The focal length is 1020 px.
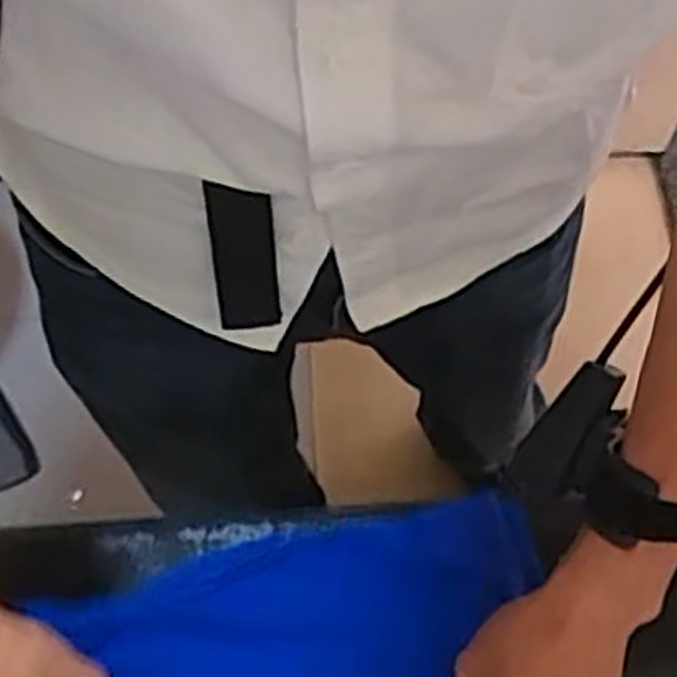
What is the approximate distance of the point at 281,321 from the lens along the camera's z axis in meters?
0.54

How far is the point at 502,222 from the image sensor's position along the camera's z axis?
0.55m

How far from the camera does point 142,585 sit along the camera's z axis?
2.020 ft

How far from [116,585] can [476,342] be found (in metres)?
0.29

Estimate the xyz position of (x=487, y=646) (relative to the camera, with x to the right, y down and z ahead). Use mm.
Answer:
(74, 152, 513)

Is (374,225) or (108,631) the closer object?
(374,225)

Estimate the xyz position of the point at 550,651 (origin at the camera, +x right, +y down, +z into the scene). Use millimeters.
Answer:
(97, 142, 471)

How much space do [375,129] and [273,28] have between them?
5.9 cm

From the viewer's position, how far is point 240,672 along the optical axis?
1.948 feet

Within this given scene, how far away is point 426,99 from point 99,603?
1.260 ft

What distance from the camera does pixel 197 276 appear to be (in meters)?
0.51

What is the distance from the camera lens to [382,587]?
60.8 cm

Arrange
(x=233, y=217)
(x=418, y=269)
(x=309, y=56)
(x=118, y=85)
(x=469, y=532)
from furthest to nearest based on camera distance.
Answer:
1. (x=469, y=532)
2. (x=418, y=269)
3. (x=233, y=217)
4. (x=118, y=85)
5. (x=309, y=56)

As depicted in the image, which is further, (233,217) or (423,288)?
(423,288)

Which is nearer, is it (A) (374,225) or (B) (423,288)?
(A) (374,225)

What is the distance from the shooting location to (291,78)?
335mm

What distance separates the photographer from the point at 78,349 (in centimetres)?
66.3

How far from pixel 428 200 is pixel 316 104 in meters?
0.16

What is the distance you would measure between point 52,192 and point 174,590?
25.0 centimetres

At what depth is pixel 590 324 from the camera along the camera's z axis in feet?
3.12

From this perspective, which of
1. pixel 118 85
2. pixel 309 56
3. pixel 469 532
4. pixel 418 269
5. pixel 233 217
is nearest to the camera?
pixel 309 56

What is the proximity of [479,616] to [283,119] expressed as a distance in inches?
14.13

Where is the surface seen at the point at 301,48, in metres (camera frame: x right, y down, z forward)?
(-0.012, -0.094, 0.326)
